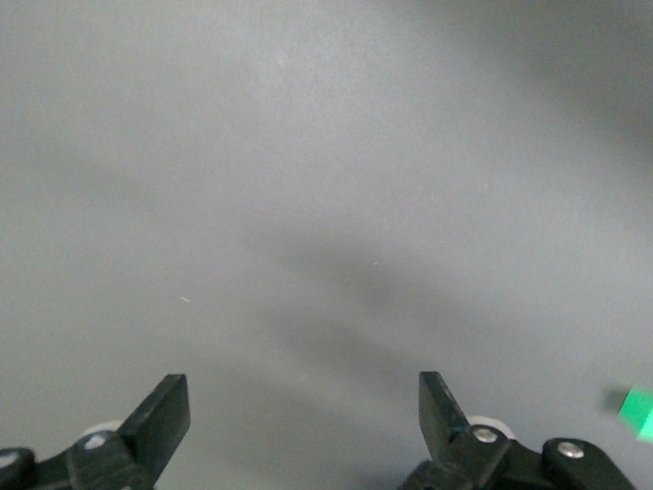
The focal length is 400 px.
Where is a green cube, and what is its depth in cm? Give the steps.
Pixel: (636, 412)
Endpoints: (636, 387), (636, 433)
Size in pixels = 433 − 387 = 46 px
Actual size ≈ 5.0 cm
Distance from the camera = focal length × actual size ÷ size in pixels = 400 × 5.0 ÷ 46 = 43.5 cm
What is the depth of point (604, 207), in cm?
39.9
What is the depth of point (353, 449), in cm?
47.5
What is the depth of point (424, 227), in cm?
40.7
